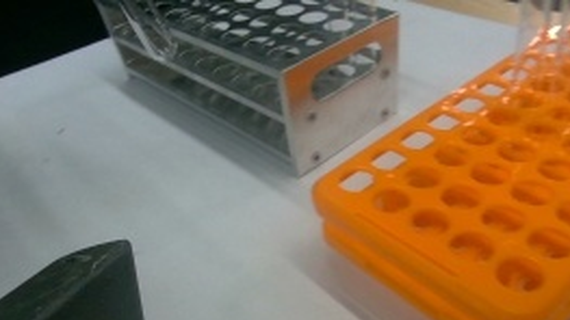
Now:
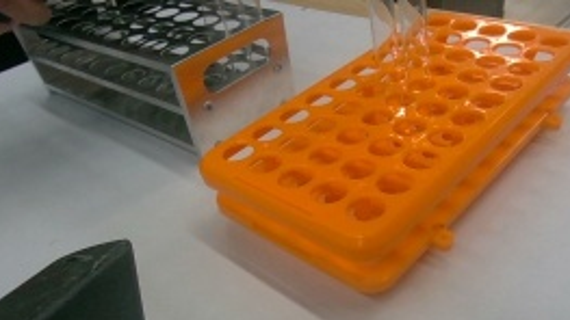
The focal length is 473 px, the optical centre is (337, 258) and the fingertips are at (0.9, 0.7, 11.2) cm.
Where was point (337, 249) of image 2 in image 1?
[476, 315]
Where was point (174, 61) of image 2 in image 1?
[283, 66]
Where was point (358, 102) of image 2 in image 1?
[491, 130]
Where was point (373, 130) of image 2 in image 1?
[514, 169]
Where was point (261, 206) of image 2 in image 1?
[386, 251]
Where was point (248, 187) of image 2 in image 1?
[371, 226]
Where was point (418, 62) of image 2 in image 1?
[556, 85]
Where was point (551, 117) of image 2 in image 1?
out of view
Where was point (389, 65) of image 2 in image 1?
[519, 84]
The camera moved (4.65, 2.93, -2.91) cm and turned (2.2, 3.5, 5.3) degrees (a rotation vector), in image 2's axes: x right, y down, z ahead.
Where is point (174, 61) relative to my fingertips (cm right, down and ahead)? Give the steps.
Match in image 1: (283, 66)
Lens distortion: small
With the camera's turn undone = (283, 66) rotated by (-2.2, -3.5, -5.3) degrees = (238, 92)
Shift in x = 238 − 174 = 64 px
Pixels from centre = 238 − 337 = -99 px
Depth = (focal length × move right − pixels from centre × move ahead) ÷ shift = (473 × 4.65 − (-99) × (-2.91)) ÷ 64 = (2199.45 − 288.09) ÷ 64 = 1911.36 ÷ 64 = 29.9 cm
Right of the camera ≈ -10.3 cm
Down from the camera ≈ -12.6 cm
From the fingertips = (right, down, depth) − fingertips = (-10.3, -12.6, 29.9) − (0.9, 0.7, 11.2) = (-11.2, -13.3, 18.7) cm
Would closing now pinch that exact spot? no
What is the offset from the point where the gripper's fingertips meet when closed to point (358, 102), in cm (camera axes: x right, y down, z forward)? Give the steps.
Match in image 1: (491, 130)
Lens distortion: small
With the camera's turn undone = (491, 130) rotated by (-2.2, -3.5, -5.3) degrees = (447, 139)
Shift in x = 447 − 358 = 89 px
Pixels from centre = 447 − 337 = 110 px
Depth = (focal length × move right − pixels from centre × move ahead) ÷ shift = (473 × 4.65 − 110 × (-2.91)) ÷ 89 = (2199.45 − (-320.1)) ÷ 89 = 2519.55 ÷ 89 = 28.3 cm
Right of the camera = (x − centre x) × depth ÷ focal length = (358 − 337) × 28.3 ÷ 473 = 1.3 cm
Down from the camera = (y − centre y) × depth ÷ focal length = (102 − 258) × 28.3 ÷ 473 = -9.3 cm
From the fingertips = (right, down, depth) − fingertips = (1.3, -9.3, 28.3) − (0.9, 0.7, 11.2) = (0.4, -10.0, 17.1) cm
Would closing now pinch that exact spot? no
